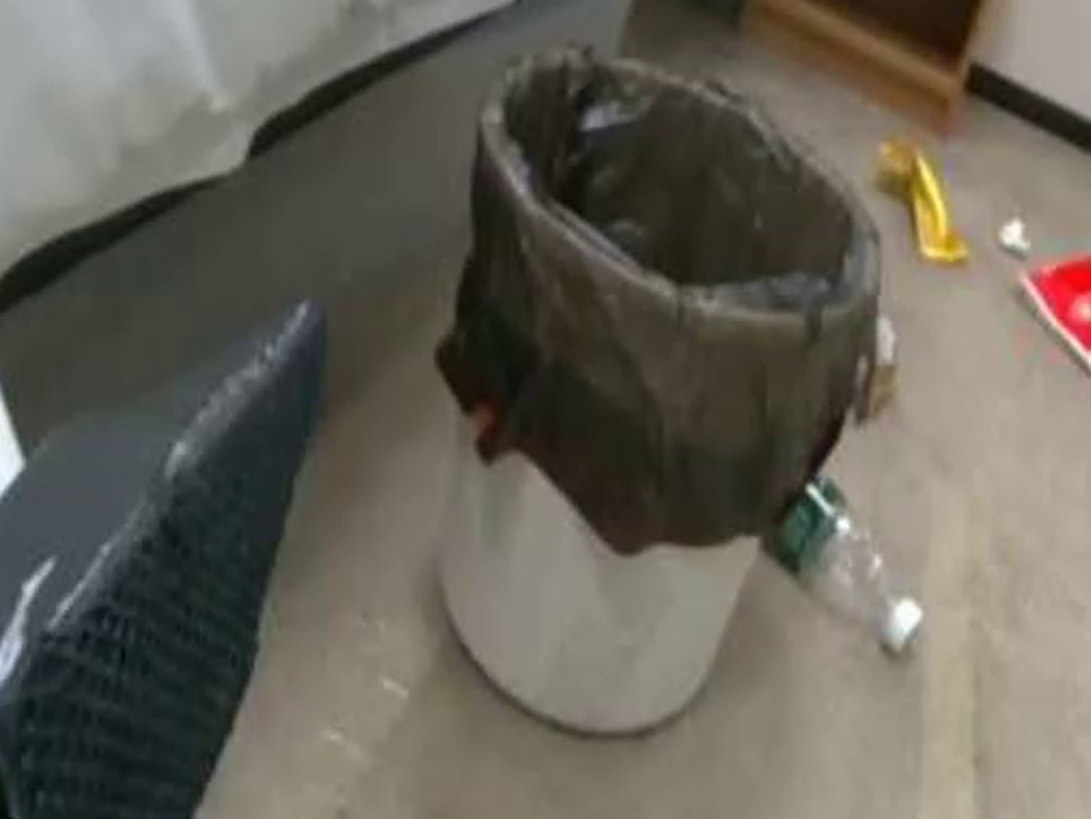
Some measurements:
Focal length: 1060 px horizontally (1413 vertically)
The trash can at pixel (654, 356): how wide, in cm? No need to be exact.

About 23 cm.

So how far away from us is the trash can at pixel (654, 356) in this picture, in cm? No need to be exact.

About 53 cm.

